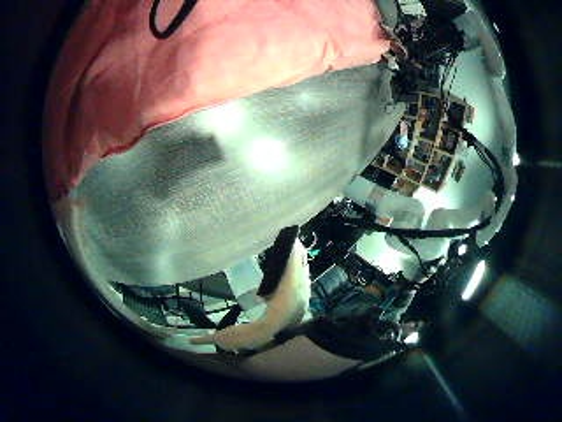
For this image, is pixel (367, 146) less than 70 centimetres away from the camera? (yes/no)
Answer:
yes
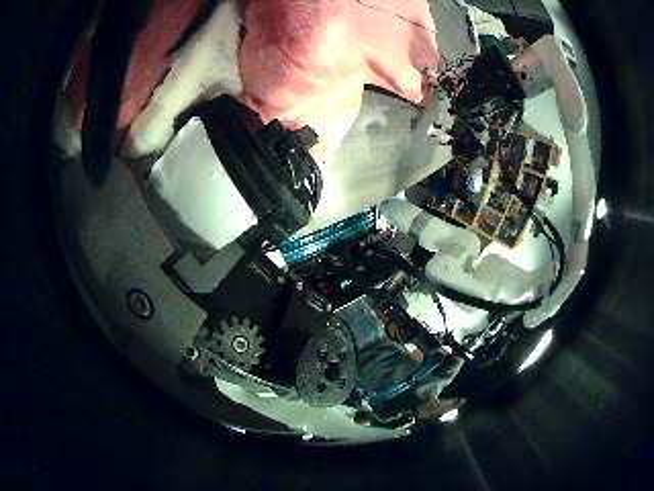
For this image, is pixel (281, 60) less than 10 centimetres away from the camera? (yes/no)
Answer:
no
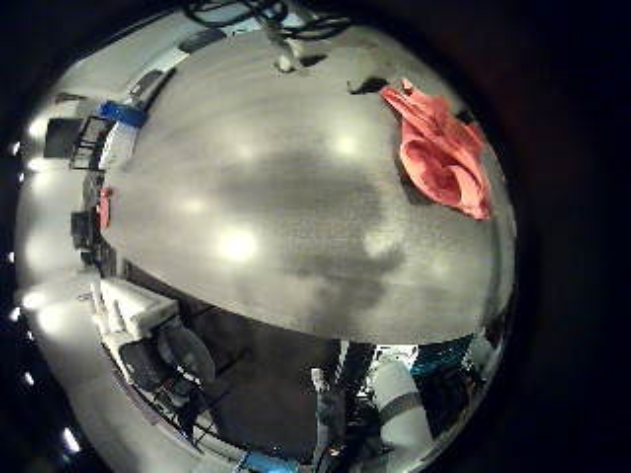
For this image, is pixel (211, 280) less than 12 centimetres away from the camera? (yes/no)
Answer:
no
